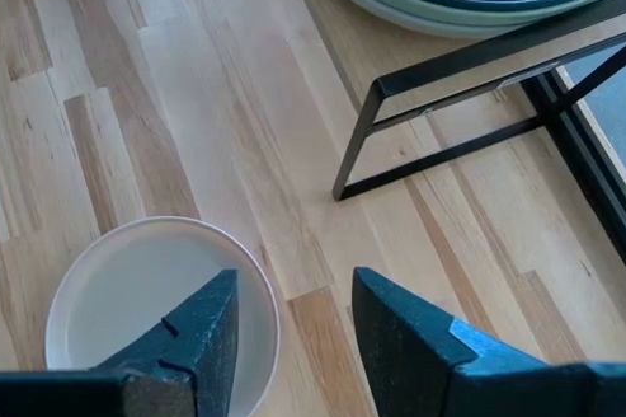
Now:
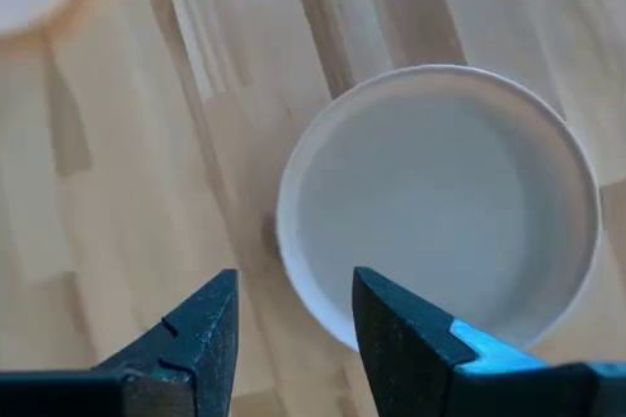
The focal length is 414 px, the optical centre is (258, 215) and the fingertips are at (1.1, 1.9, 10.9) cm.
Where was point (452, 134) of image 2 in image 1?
[187, 267]
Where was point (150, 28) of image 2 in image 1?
out of view
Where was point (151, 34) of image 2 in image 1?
out of view
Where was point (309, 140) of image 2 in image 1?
[78, 272]
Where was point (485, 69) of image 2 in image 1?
[206, 222]
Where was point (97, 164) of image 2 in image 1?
out of view
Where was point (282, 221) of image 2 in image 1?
[51, 342]
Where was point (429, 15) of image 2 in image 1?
[173, 181]
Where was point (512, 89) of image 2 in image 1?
[223, 236]
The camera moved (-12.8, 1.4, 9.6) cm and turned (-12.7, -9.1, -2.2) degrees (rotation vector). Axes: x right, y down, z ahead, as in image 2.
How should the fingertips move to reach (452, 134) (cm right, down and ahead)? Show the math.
In image 1: (187, 267)
Lens distortion: small
With the camera's turn undone = (187, 267) rotated by (12.7, 9.1, 2.2) degrees = (254, 173)
Parallax in x = 254 - 452 = -198 px
Pixels from centre = 254 - 258 = -4 px
Depth = (focal length × move right - pixels from centre × move ahead) / parallax = (414 × (-12.8) - (-4) × 9.6) / (-198) = (-5299.2 - (-38.4)) / (-198) = -5260.8 / (-198) = 26.6 cm
Right of the camera ≈ 12.6 cm
Down from the camera ≈ -5.3 cm
Offset = (right, down, depth) - fingertips = (12.6, -5.3, 26.6) - (1.1, 1.9, 10.9) = (11.5, -7.2, 15.7) cm
Between the fingers? no
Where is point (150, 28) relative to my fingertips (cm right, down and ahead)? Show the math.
In image 1: out of view, so can't triangulate
Estimated depth ≈ 30.4 cm
Right of the camera ≈ -8.0 cm
Down from the camera ≈ -13.9 cm
Offset = (right, down, depth) - fingertips = (-8.0, -13.9, 30.4) - (1.1, 1.9, 10.9) = (-9.1, -15.8, 19.5) cm
Between the fingers? no
